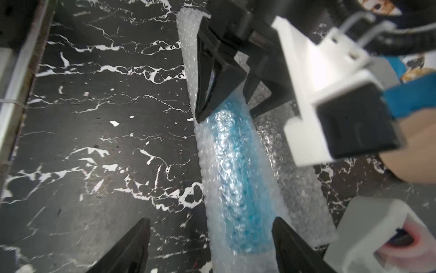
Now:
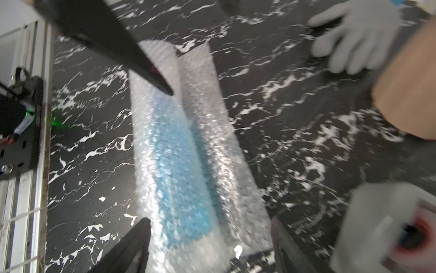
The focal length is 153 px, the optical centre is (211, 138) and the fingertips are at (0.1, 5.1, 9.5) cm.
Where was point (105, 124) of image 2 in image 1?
[134, 45]
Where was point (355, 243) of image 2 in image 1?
[350, 236]
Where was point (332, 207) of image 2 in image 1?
[334, 206]
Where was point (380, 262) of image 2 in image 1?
[373, 251]
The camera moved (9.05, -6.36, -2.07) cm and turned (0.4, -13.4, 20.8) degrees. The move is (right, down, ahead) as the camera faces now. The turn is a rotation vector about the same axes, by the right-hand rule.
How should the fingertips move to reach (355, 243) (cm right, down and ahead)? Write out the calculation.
Match in image 1: (350, 236)
Lens distortion: small
Without the rotation = (350, 236) rotated by (-0.4, 13.4, -20.8) degrees = (476, 189)
Shift in x = 476 − 355 = 121 px
Pixels from centre = 476 − 211 = 265 px
Depth = (focal length × move right − pixels from centre × move ahead) / shift = (153 × 9.05 − 265 × (-2.07)) / 121 = (1384.65 − (-548.55)) / 121 = 1933.2 / 121 = 16.0 cm
Right of the camera ≈ 15.1 cm
Down from the camera ≈ 10.3 cm
From the fingertips = (right, down, depth) − fingertips = (15.1, 10.3, 16.0) − (0.1, 5.1, 9.5) = (15.0, 5.2, 6.5) cm
Between the fingers? no
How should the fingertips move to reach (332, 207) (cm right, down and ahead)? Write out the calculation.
Match in image 1: (334, 206)
Lens distortion: small
Without the rotation = (334, 206) rotated by (-0.4, 13.4, -20.8) degrees = (432, 157)
Shift in x = 432 − 332 = 100 px
Pixels from centre = 432 − 211 = 221 px
Depth = (focal length × move right − pixels from centre × move ahead) / shift = (153 × 9.05 − 221 × (-2.07)) / 100 = (1384.65 − (-457.47)) / 100 = 1842.12 / 100 = 18.4 cm
Right of the camera ≈ 14.6 cm
Down from the camera ≈ 7.7 cm
From the fingertips = (right, down, depth) − fingertips = (14.6, 7.7, 18.4) − (0.1, 5.1, 9.5) = (14.5, 2.6, 8.9) cm
Between the fingers? no
